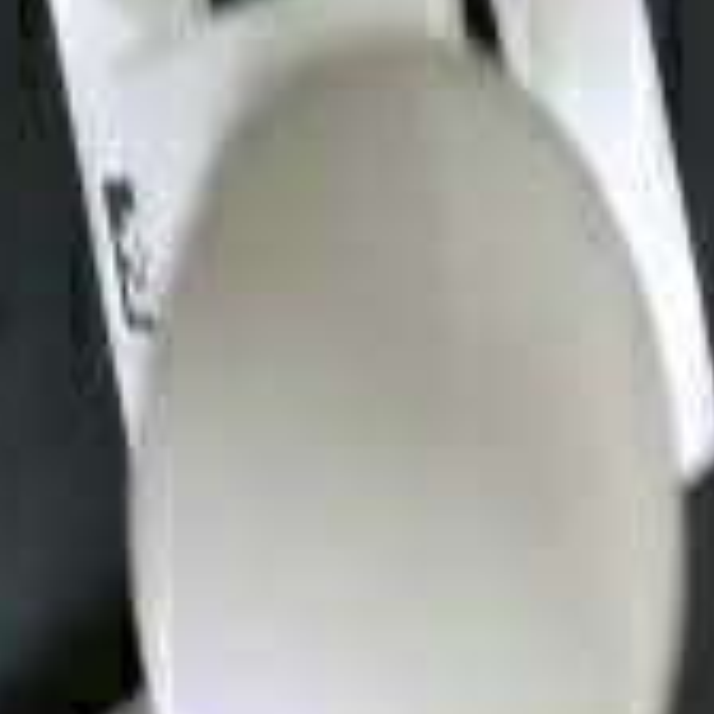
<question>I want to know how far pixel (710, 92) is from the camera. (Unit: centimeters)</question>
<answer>Its depth is about 25.2 centimeters.</answer>
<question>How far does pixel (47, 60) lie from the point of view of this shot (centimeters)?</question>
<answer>Roughly 22.2 centimeters from the viewpoint.</answer>
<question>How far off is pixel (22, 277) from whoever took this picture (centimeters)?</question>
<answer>Depth: 22.8 centimeters.</answer>
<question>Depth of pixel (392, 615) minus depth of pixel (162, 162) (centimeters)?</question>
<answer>Around -6.5 centimeters, I think.</answer>
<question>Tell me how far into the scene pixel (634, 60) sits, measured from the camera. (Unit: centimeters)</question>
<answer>21.4 centimeters.</answer>
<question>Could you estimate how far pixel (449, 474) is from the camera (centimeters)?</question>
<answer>About 10.2 centimeters.</answer>
